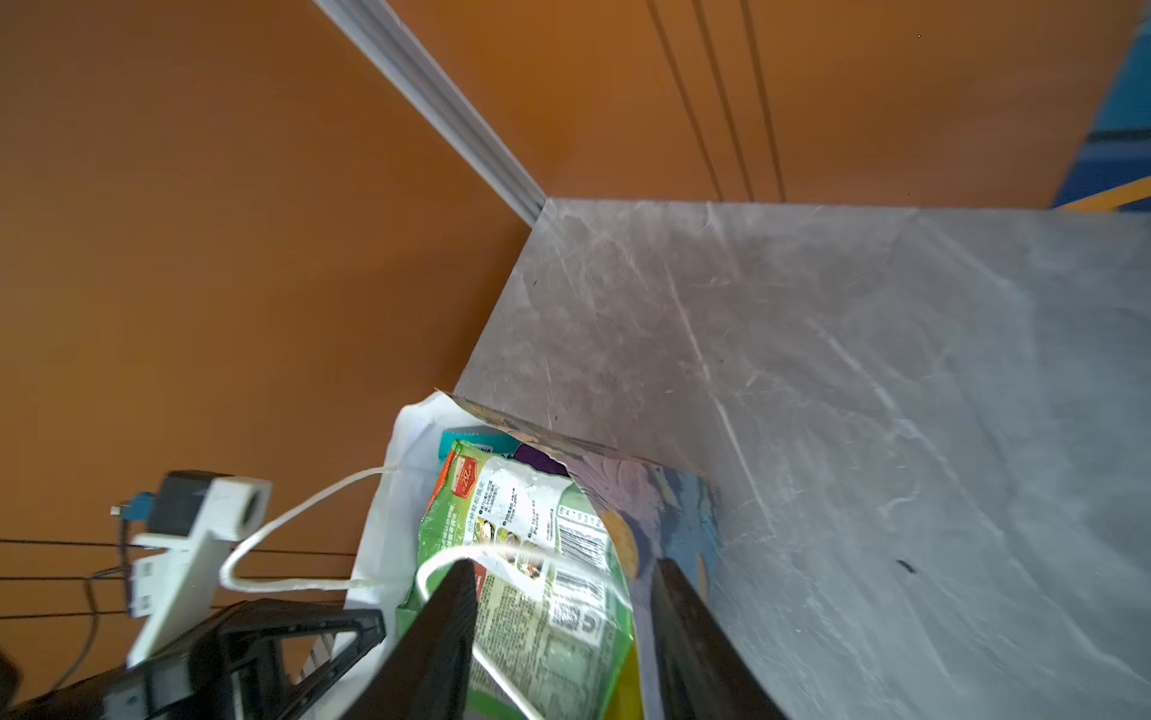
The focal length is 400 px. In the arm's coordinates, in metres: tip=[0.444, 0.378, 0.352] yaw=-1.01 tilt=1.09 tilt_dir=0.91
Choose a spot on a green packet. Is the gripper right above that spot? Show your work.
Green packet: pixel (553, 623)
Spot straight below the gripper: (783, 596)
Offset right in the image ≈ -0.085 m
Offset up in the image ≈ -0.014 m
Image right, in the arm's axes = (cos(yaw), sin(yaw)) = (cos(-1.01), sin(-1.01)) = (0.532, -0.847)
Image up, in the arm's axes = (-sin(yaw), cos(yaw)) = (0.847, 0.532)
Move = offset right * image right + offset up * image up = -0.085 * (0.532, -0.847) + (-0.014) * (0.847, 0.532) = (-0.057, 0.065) m
Goal = tip + move = (0.444, 0.378) + (-0.057, 0.065) = (0.387, 0.443) m
Distance to move = sqrt((-0.057)^2 + 0.065^2) = 0.086 m
Lined up (within 0.02 m)? 0.086 >= 0.02, so no
